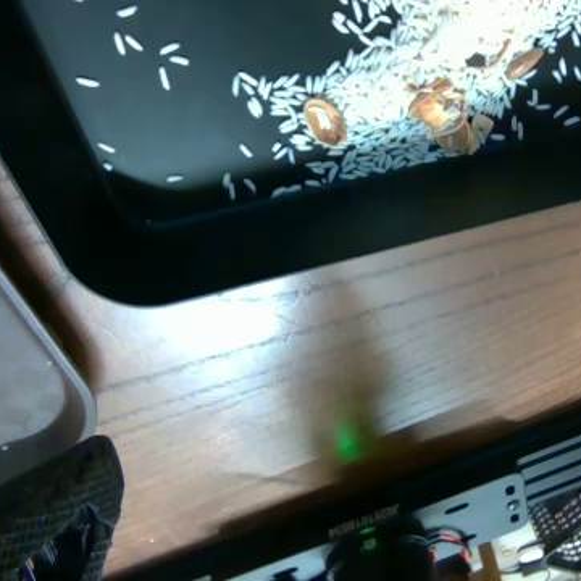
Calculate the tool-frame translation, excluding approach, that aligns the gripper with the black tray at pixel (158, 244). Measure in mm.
80mm left; 4mm up

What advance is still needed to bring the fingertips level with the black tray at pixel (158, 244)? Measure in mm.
115mm

